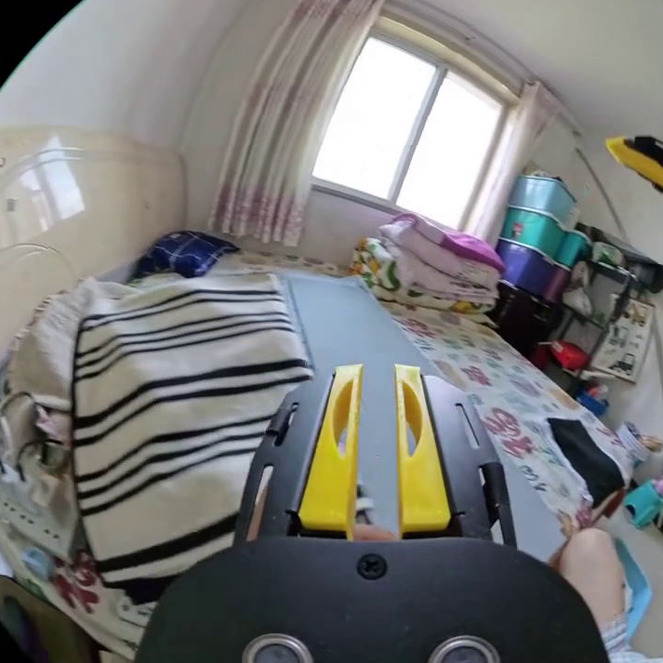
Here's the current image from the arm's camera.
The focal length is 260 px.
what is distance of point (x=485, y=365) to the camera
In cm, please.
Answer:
Maybe 137.5 cm.
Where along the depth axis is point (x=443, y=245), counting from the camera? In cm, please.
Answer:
Roughly 174.5 cm from the viewpoint.
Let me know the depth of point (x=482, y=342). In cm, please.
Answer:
Roughly 171.0 cm.
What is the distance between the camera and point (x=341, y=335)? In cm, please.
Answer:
Approximately 124.7 cm.
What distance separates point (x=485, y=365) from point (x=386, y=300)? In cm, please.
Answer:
My estimate is 86.8 cm.
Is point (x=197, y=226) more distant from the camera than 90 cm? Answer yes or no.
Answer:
yes
